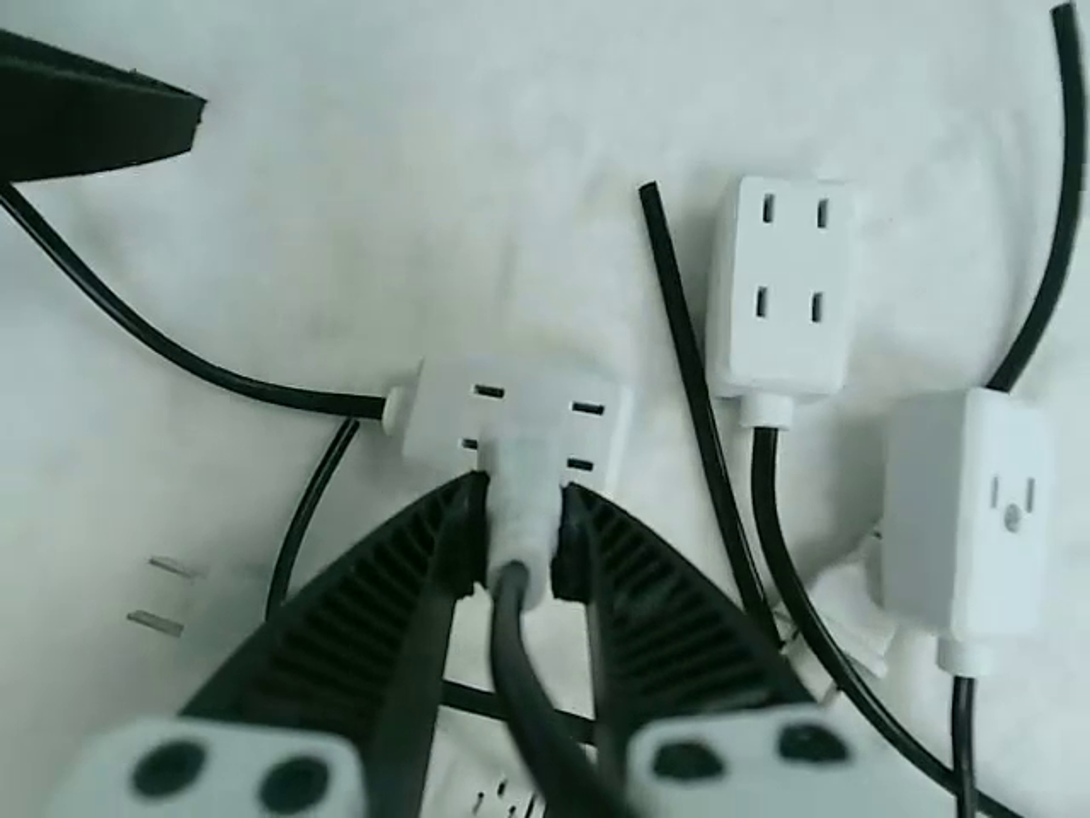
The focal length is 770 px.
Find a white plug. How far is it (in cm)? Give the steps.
Pixel: (971, 452)
Edges: (957, 673), (974, 389)
Apparent span = sqrt((974 - 957)^2 + (673 - 389)^2) = 285 px
True span: about 5.7 cm
Distance = focal length * true span / apparent span = 770 * 5.7 / 285 = 15.4 cm
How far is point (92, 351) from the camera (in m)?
0.202
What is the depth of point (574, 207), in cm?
20.4
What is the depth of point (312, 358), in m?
0.199
